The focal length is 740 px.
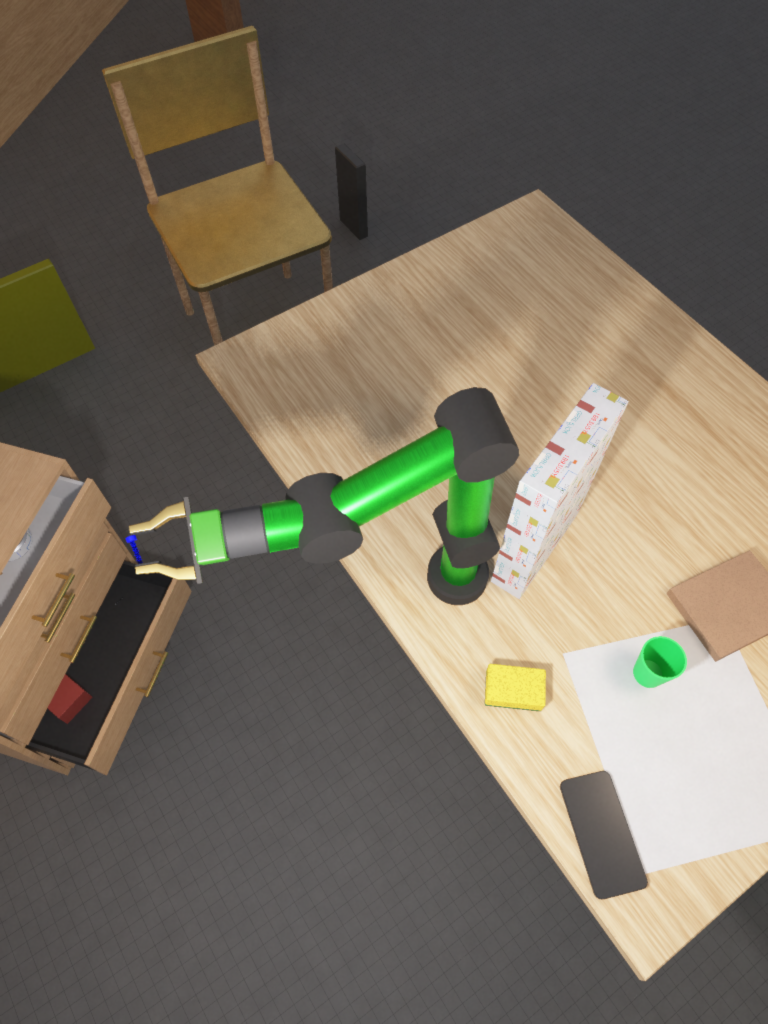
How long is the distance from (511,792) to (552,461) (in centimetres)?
48.1

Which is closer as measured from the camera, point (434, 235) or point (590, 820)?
point (590, 820)

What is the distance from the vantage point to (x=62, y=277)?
2.718 meters

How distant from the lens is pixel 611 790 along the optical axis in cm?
105.7

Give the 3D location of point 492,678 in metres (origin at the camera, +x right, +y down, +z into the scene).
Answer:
(0.163, 0.249, 1.112)

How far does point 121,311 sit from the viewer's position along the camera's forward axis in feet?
8.637

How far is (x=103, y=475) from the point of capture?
2296mm

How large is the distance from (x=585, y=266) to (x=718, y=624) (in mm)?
823

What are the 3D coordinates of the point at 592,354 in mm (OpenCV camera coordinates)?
(411, -311, 1465)

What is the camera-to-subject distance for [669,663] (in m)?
1.122

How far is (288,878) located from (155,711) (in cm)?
54.0

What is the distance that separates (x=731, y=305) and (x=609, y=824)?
217.1 centimetres

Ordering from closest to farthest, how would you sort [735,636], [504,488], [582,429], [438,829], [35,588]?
[582,429] < [735,636] < [504,488] < [35,588] < [438,829]

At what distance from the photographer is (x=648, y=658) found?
1.150 m

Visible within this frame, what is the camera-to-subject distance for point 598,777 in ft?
3.498

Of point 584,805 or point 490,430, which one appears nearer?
point 490,430

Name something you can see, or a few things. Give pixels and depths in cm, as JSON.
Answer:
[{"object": "cup", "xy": [659, 662], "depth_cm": 114.4}, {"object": "box", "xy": [556, 488], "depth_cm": 94.6}]

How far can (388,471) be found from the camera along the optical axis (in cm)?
85.7
